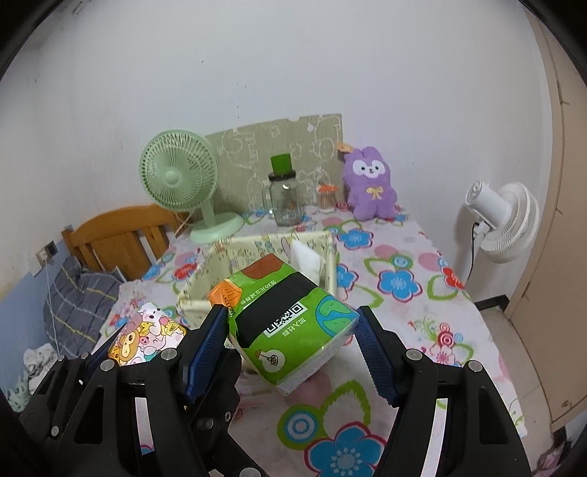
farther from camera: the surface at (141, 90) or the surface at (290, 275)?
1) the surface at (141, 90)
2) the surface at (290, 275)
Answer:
1
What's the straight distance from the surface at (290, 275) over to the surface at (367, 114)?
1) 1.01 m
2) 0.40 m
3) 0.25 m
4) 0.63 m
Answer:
4
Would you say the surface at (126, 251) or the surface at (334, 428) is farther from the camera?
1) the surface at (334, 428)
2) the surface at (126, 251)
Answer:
2
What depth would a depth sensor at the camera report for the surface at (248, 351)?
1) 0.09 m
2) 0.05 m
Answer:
1
